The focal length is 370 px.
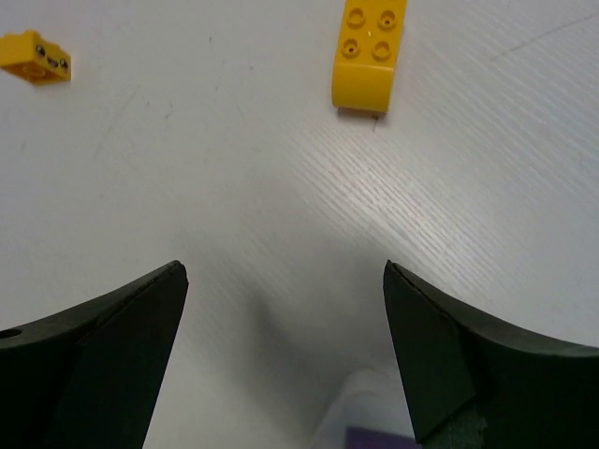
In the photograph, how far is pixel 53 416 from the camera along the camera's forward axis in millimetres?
71

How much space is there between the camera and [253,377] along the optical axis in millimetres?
234

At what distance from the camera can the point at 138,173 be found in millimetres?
254

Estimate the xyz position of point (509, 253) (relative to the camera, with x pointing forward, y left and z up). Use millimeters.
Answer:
(207, -119, -14)

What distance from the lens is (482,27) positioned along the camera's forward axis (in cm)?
21.3

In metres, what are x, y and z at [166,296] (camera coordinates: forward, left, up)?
(0.128, 0.047, -0.023)

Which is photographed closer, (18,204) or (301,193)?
(301,193)

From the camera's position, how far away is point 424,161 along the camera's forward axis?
0.217 m

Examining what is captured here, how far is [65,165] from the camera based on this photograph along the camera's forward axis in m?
0.267

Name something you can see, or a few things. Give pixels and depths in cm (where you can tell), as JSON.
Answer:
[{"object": "yellow lego", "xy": [370, 50], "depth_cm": 18.7}, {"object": "orange lego", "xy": [36, 56], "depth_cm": 24.1}, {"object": "purple lego", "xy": [379, 438]}]

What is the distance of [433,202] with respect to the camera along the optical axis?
215mm

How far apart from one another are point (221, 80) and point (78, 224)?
0.145 metres

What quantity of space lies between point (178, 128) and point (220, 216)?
68mm

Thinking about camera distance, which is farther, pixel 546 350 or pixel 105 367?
pixel 105 367

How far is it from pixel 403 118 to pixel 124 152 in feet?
0.624

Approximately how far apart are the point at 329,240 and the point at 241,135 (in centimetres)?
9.0

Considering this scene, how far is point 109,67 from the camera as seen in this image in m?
0.262
